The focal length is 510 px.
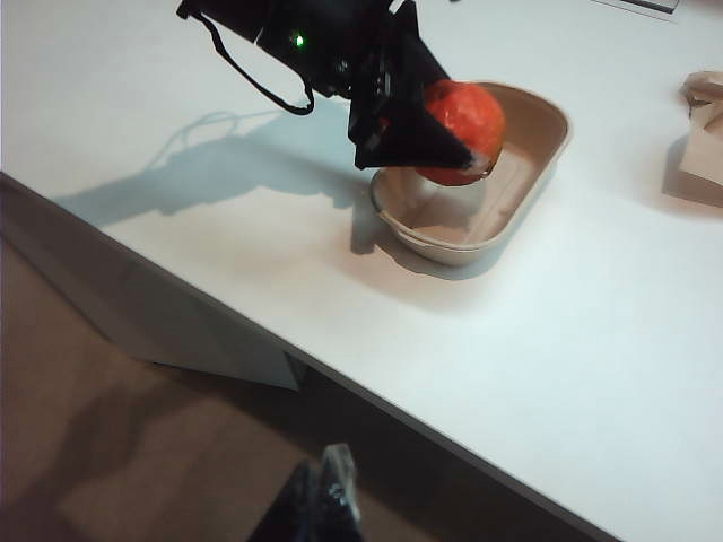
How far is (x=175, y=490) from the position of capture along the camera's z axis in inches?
40.03

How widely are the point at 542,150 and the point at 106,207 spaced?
0.384 metres

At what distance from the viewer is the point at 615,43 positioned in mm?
561

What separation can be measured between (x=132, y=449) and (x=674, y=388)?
1.038 m

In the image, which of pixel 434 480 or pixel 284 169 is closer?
pixel 284 169

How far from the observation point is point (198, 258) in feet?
1.372

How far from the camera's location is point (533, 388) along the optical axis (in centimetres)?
35.0

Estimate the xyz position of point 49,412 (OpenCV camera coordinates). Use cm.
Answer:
(-69.0, 31.1, 111.7)

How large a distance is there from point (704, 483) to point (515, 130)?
307mm

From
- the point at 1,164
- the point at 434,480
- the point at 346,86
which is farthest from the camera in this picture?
the point at 434,480

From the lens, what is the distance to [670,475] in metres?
0.318

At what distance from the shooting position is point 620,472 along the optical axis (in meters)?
0.320

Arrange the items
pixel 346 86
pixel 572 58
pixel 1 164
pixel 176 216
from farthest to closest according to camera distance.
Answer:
pixel 572 58 > pixel 1 164 > pixel 176 216 > pixel 346 86

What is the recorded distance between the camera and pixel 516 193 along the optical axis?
442mm

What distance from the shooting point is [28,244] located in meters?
0.777

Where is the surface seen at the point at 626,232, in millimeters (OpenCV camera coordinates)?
(211, -30, 421)

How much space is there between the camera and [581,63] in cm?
54.4

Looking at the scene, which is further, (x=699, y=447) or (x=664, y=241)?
(x=664, y=241)

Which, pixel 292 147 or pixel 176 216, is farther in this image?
pixel 292 147

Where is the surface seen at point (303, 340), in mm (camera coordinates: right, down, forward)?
(-47, 52, 375)

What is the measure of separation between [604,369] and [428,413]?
4.99 inches

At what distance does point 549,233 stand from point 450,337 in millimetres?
129

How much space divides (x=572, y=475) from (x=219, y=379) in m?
0.948
